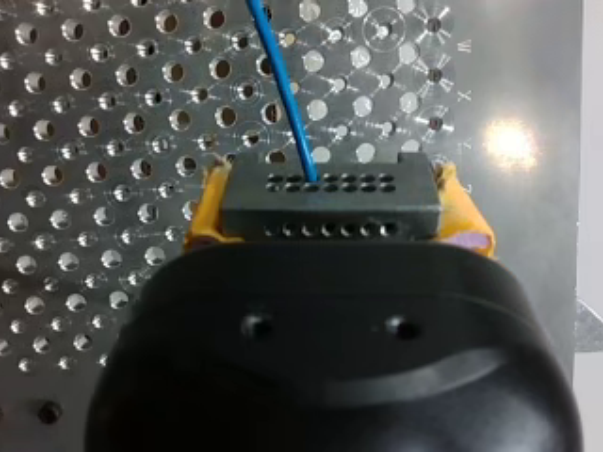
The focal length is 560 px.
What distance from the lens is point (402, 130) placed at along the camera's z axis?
0.805ft

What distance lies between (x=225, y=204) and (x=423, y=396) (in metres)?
0.067

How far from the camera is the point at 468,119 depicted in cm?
24.3

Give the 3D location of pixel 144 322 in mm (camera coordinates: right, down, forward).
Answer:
(-23, 14, 81)

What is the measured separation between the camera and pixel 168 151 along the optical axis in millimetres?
251

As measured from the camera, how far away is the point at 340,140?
9.73 inches

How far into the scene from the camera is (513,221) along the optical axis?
252mm

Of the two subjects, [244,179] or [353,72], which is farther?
[353,72]

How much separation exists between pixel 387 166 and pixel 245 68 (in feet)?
0.426

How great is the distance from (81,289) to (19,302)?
3.1 centimetres

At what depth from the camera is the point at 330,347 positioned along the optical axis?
2.88 inches

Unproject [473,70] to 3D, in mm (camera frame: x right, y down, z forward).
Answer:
(73, -66, 239)

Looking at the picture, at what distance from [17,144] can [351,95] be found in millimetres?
148

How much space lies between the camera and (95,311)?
10.58 inches

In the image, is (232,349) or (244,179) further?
(244,179)

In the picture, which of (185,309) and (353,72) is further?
(353,72)

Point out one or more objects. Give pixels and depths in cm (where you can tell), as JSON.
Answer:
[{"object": "black connector", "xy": [332, 193], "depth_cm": 12.4}, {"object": "blue cable", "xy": [281, 85]}, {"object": "perforated table", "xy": [55, 142], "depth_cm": 25.2}]

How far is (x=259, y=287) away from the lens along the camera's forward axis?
8.4 cm
